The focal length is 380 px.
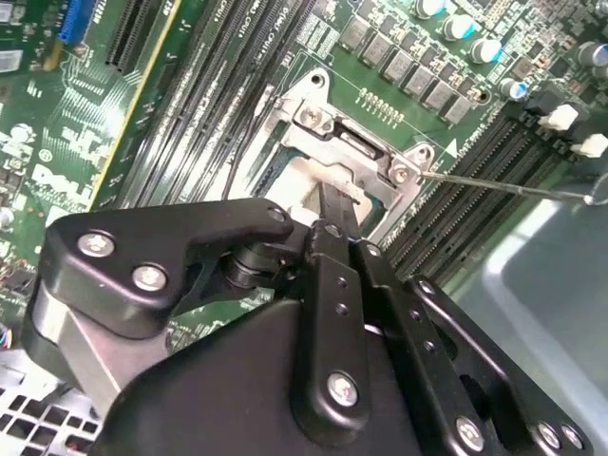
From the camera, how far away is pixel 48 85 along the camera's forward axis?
0.489 feet

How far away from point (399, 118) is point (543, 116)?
0.057 m

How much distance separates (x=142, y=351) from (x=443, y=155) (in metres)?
0.146

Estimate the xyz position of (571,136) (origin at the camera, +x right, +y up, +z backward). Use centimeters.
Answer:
(10.7, 3.6, -14.8)

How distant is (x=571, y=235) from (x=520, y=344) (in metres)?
0.053

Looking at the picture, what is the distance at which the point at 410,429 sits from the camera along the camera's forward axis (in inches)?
2.76

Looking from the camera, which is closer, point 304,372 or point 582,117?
point 304,372

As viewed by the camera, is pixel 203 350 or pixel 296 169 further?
pixel 296 169

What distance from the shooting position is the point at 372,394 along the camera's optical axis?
7.4 cm

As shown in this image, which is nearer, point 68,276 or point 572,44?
point 68,276

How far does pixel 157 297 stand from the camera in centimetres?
6.6

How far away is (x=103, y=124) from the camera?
15.7 centimetres

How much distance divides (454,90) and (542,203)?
0.245ft

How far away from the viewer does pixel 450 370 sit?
0.081 meters

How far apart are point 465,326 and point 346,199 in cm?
7.0

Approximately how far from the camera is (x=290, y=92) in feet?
0.500

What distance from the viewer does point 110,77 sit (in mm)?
148

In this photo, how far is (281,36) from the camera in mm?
143

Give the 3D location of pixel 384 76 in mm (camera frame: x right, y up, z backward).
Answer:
(33, 60, -151)

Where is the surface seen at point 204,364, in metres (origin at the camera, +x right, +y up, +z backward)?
(-0.016, -0.023, -0.063)

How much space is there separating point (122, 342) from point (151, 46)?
0.396 feet
